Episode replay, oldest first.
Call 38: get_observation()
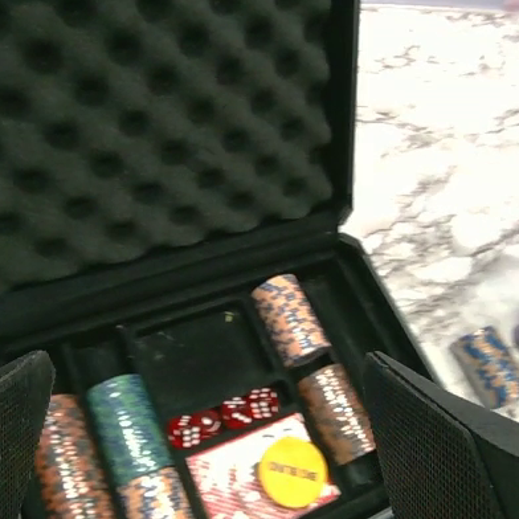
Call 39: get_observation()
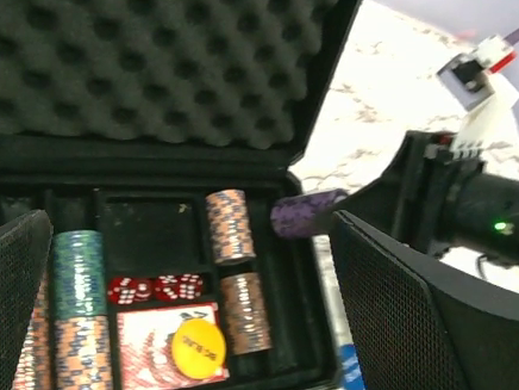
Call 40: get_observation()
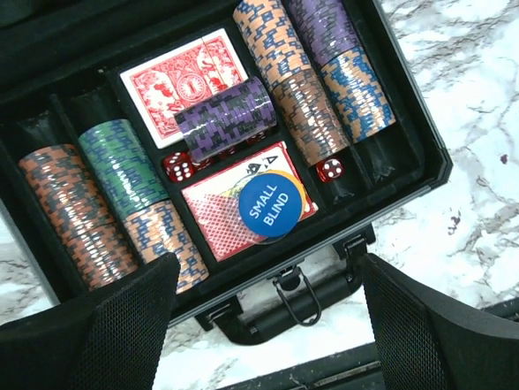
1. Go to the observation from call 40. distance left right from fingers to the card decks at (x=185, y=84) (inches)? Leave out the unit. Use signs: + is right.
-2.9
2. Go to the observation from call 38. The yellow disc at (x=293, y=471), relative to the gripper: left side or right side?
right
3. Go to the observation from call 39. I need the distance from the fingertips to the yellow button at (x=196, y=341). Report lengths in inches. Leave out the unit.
10.8
